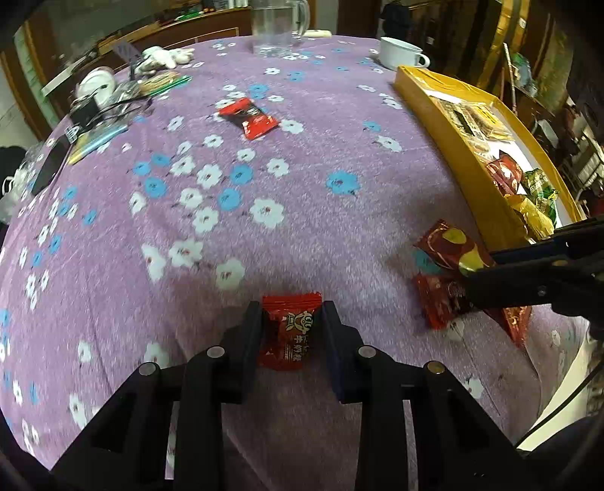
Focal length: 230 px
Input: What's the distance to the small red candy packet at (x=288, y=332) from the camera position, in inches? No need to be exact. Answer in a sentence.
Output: The range from the camera to the small red candy packet at (x=288, y=332) is 4 inches.
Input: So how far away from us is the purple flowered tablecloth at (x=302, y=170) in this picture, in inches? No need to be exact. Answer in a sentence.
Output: The camera sees the purple flowered tablecloth at (x=302, y=170) at a depth of 7 inches.
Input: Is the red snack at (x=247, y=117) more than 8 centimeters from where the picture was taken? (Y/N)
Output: Y
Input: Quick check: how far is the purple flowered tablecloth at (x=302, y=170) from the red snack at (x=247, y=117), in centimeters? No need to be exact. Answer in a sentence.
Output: The estimated distance from the red snack at (x=247, y=117) to the purple flowered tablecloth at (x=302, y=170) is 8 centimeters.
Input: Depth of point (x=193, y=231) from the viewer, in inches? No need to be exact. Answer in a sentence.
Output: The camera is separated from point (x=193, y=231) by 6 inches.
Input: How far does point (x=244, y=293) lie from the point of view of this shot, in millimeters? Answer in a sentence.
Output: The distance between the lens and point (x=244, y=293) is 132 millimeters.
